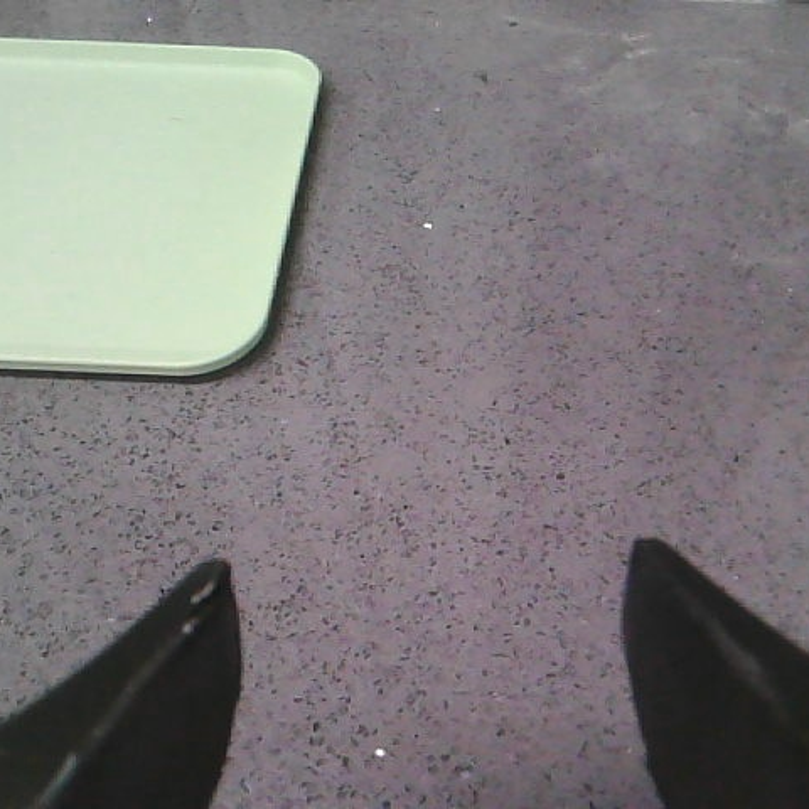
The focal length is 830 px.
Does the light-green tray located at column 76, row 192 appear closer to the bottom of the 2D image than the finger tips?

No.

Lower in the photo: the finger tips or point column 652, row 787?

Point column 652, row 787.

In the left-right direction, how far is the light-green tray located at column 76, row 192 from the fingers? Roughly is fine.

7 inches to the left.

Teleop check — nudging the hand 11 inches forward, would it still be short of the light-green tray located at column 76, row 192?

Yes.

